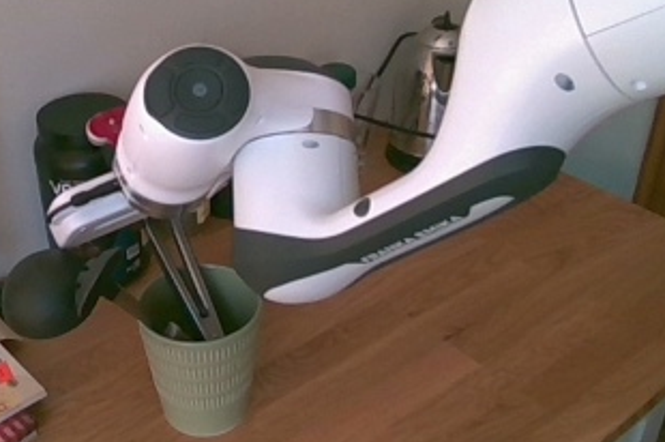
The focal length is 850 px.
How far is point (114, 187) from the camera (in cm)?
71.0
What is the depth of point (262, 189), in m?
0.616
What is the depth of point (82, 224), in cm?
71.9
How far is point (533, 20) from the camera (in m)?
0.462
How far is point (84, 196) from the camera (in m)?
0.702
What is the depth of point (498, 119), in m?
0.487
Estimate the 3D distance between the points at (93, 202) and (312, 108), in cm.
21.3
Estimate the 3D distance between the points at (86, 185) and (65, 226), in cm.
3.9
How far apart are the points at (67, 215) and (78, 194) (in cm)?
2.8
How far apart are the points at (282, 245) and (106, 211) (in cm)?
19.0
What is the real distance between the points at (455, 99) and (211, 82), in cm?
16.7
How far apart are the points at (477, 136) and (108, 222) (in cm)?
37.1
